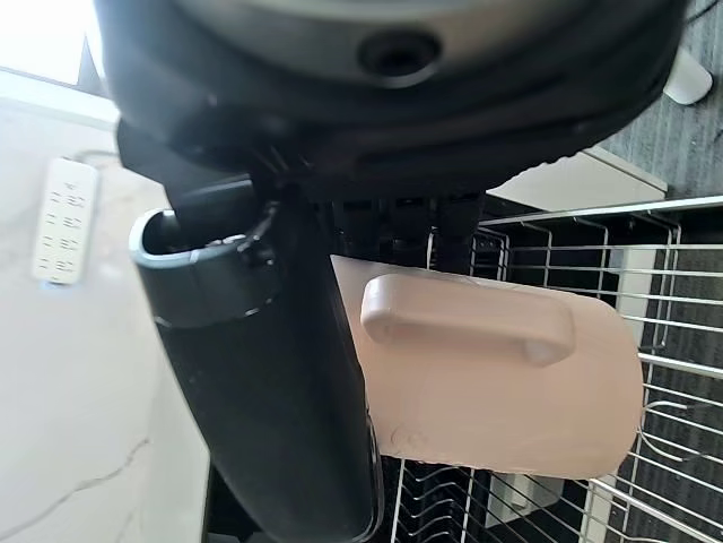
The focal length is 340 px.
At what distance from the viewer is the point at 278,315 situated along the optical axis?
5.9 centimetres

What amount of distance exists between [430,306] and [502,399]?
0.148ft

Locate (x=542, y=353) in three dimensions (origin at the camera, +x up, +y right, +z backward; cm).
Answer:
(-2.3, 6.1, -11.3)

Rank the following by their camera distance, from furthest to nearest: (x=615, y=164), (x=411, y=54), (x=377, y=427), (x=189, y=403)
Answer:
(x=615, y=164), (x=377, y=427), (x=189, y=403), (x=411, y=54)

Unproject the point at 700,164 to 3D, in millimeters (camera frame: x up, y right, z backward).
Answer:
(216, 616, -606)

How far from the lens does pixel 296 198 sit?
0.062 metres

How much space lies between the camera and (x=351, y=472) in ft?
0.260

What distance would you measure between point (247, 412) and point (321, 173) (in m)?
0.046

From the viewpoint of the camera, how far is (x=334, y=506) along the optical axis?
0.261 ft

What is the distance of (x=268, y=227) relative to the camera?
0.057 m

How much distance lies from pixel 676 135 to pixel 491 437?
0.832 metres

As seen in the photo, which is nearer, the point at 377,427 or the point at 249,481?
the point at 249,481

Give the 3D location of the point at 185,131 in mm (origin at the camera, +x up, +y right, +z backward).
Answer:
(23, -26, -51)

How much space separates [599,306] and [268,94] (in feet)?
0.425

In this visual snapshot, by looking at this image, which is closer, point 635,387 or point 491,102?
point 491,102

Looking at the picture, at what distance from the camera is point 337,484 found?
7.8 cm

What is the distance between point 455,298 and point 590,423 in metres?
0.069

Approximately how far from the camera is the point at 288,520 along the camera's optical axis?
7.9cm

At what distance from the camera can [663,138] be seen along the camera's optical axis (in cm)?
65.8

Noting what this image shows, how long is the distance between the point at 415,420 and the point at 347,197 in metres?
0.077

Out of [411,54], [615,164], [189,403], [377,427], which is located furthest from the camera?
[615,164]

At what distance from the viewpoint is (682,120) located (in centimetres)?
63.1

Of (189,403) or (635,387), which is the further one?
(635,387)
